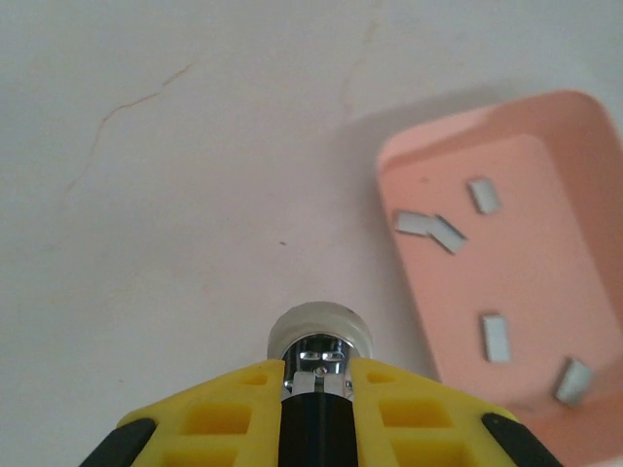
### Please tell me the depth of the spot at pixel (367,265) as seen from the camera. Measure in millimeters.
233 millimeters.

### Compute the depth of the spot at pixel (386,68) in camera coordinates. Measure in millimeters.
253 millimeters.

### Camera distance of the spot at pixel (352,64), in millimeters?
254 millimeters.

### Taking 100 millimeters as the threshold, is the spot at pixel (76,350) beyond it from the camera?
Yes.

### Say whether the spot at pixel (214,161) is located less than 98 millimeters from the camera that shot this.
No.

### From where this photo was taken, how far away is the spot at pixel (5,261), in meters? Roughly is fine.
0.23 meters.

